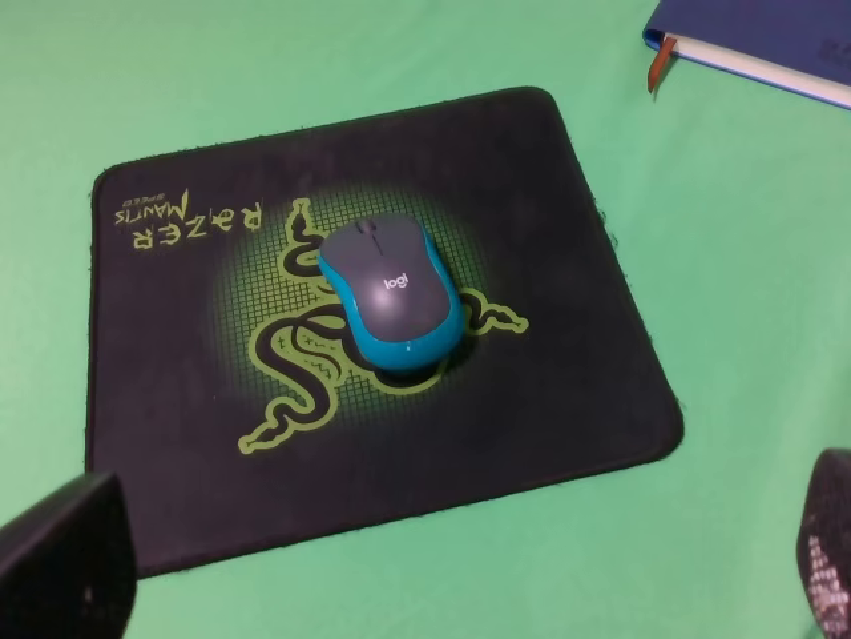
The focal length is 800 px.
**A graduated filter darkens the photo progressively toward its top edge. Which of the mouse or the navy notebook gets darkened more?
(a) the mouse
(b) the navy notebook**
b

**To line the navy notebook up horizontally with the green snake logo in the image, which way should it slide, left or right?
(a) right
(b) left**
b

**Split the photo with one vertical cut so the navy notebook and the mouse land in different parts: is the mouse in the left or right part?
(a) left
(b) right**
a

